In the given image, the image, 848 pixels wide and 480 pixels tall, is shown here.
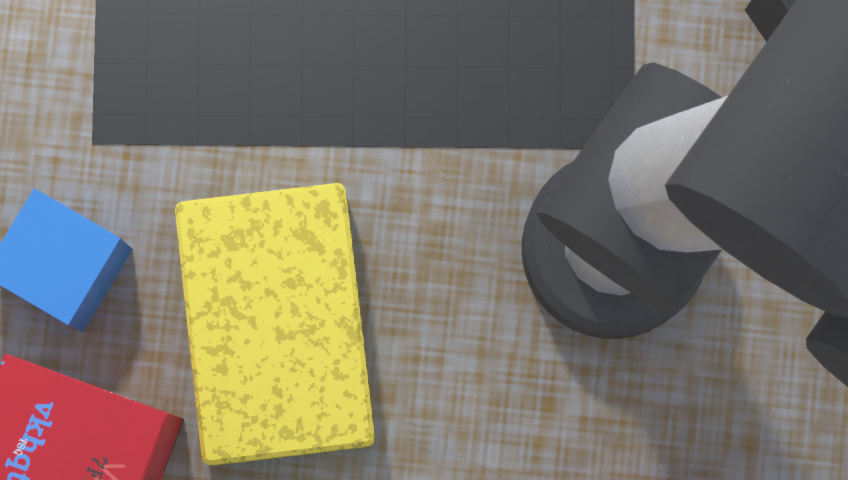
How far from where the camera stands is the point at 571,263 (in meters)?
0.93

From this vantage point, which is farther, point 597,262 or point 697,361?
point 697,361

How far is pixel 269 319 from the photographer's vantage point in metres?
0.94

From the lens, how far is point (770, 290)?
975 mm

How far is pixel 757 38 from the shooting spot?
98.8 cm

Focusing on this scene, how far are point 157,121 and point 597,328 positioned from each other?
0.22m

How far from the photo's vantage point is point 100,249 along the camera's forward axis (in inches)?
36.71

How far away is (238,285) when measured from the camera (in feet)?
3.10

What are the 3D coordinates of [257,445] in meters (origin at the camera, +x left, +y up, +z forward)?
(0.071, -0.088, 0.937)

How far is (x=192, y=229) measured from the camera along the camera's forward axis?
948 mm

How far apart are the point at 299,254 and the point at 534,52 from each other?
0.469 ft

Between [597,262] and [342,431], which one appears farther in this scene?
[342,431]

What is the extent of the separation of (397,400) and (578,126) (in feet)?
0.48

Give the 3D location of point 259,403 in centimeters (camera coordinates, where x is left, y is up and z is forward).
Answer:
(7.0, -7.0, 93.9)

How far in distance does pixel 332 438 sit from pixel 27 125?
199mm

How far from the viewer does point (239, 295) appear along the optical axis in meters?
0.94

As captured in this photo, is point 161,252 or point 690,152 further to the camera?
point 161,252
